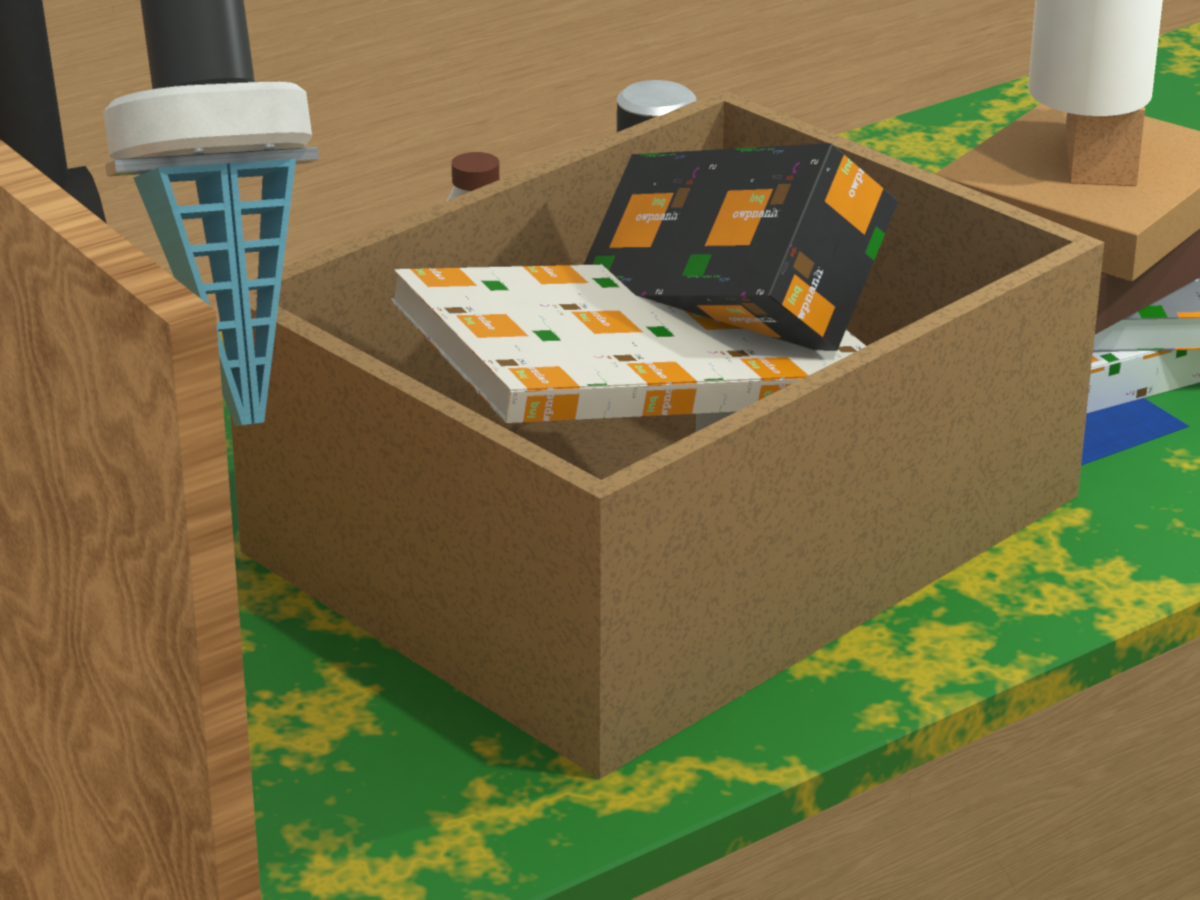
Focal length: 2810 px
Would you say the point at (470, 329) sits under 3 m away from the camera? Reply YES or NO. Answer: YES.
Determine whether the point at (980, 614) is located at a distance greater than 0.8 m from the camera. Reply YES or NO. Answer: YES.
What's the z-distance of the box near (748, 237) from the camera? Use a full sentence. Answer: The distance from the camera to the box near (748, 237) comes out to 1.55 m.
distance camera the book near (593, 345)
Use a full sentence. Answer: The distance between the lens and the book near (593, 345) is 1.52 m.
closer to camera: the point at (234, 391) or the point at (280, 498)? Use a full sentence. Answer: Weighing the point at (234, 391) against the point at (280, 498) for camera distance, the nearer is the point at (234, 391).
depth from camera for the point at (730, 521)
Use a full sentence. Answer: Judging by eye, the point at (730, 521) is 1.45 m from the camera.
Please report the distance between the lens and the point at (282, 421). Use a full sentence. Answer: The z-distance from the camera to the point at (282, 421) is 1.55 m.
How far is the point at (523, 613) from me, looking through this camera? Tell me briefly. Answer: The point at (523, 613) sits 1.45 m from the camera.
